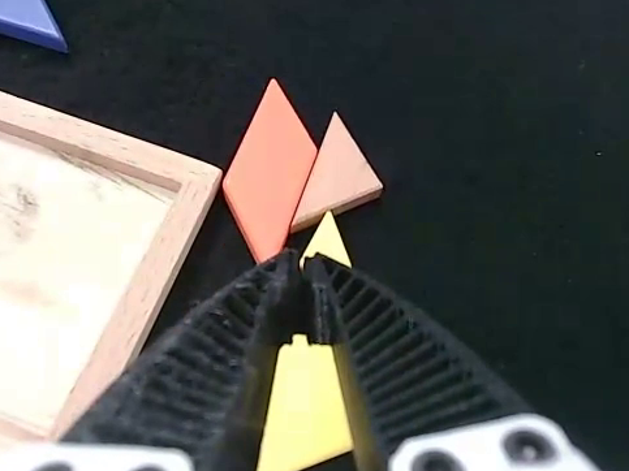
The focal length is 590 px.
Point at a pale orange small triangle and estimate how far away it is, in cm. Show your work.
Pixel: (336, 178)
Edge pixels: (312, 171), (378, 196)
Apparent size = sqrt((378 - 312)**2 + (196 - 171)**2) = 71 px
Real size ~ 2.3 cm
Depth = focal length * real size / apparent size = 590 * 2.3 / 71 = 19.1 cm
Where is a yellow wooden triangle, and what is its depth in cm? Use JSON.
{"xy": [302, 415], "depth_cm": 15.8}
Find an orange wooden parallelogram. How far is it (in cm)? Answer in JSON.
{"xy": [268, 171], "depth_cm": 18.9}
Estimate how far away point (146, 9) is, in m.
0.218
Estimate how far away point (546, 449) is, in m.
0.076
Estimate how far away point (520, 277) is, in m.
0.194
